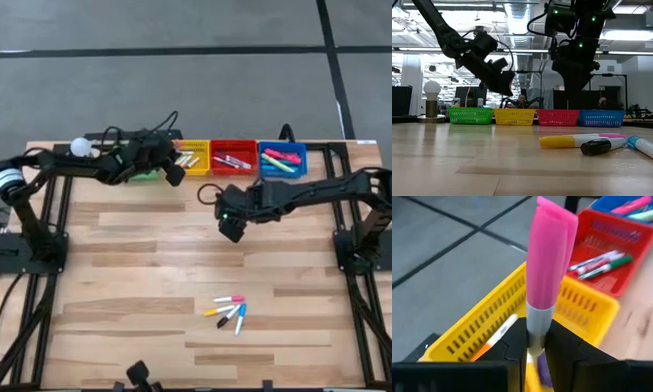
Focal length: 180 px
Checking: how far is the pink-capped marker at pixel (x=547, y=266) from my camera right now? -> Roughly 6 centimeters.
So how far away from us is the point at (x=631, y=230) in this picture? -> Depth: 27 centimeters.
What's the as-the-crow-flies distance from the point at (x=429, y=220) to the pink-capped marker at pixel (x=547, y=266)? -> roughly 255 centimeters
Between the point at (x=397, y=339) and the point at (x=496, y=204), which is further from where the shot was taken? -> I'd go with the point at (x=496, y=204).
What distance separates the point at (x=442, y=279) from the camera? -> Looks like 149 centimeters.
The point at (x=644, y=211) vs the point at (x=458, y=218): is the first one nearer the camera? Return a boolean. -> true
